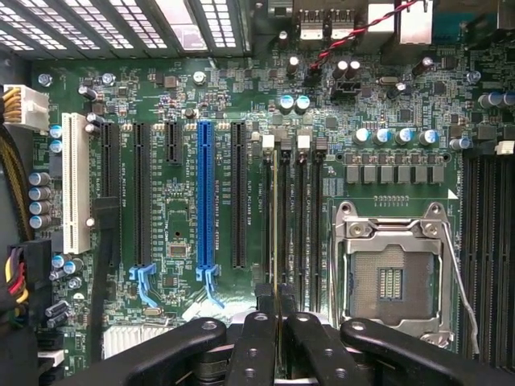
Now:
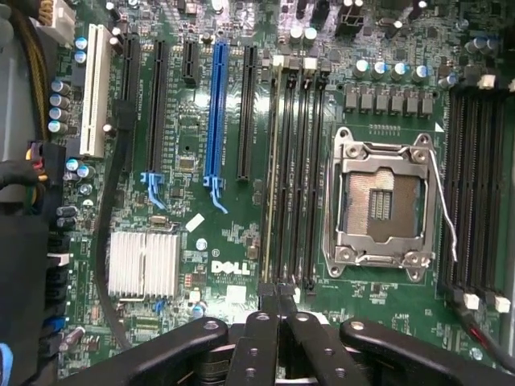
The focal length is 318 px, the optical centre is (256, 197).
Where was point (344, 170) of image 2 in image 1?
[349, 251]
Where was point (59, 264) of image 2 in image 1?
[53, 364]
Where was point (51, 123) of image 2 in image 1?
[33, 219]
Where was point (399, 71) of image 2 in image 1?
[404, 137]
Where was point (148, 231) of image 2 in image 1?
[143, 324]
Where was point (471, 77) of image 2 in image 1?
[487, 144]
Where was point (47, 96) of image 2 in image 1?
[26, 191]
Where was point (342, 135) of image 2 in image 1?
[344, 209]
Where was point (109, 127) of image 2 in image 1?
[92, 222]
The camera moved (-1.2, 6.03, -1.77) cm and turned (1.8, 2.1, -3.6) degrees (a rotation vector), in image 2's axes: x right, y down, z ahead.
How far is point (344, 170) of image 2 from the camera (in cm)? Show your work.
Match in image 1: (349, 251)
Lens distortion: small
With the camera's turn undone = (349, 251) rotated by (-1.8, -2.1, 3.6) degrees = (333, 266)
Parallax in y = 266 - 170 = 96 px
Pixels from centre = 266 - 197 = 69 px
Depth = (focal length * move down - pixels from centre * move ahead) / parallax = (318 * 6.03 - 69 * (-1.77)) / 96 = (1917.54 - (-122.13)) / 96 = 2039.67 / 96 = 21.2 cm
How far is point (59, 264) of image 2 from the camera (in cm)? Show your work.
Match in image 1: (53, 364)
Lens distortion: small
With the camera's turn undone = (53, 364) rotated by (-1.8, -2.1, 3.6) degrees = (22, 367)
Parallax in y = 367 - 264 = 103 px
Pixels from centre = 367 - 197 = 170 px
Depth = (focal length * move down - pixels from centre * move ahead) / parallax = (318 * 6.03 - 170 * (-1.77)) / 103 = (1917.54 - (-300.9)) / 103 = 2218.44 / 103 = 21.5 cm
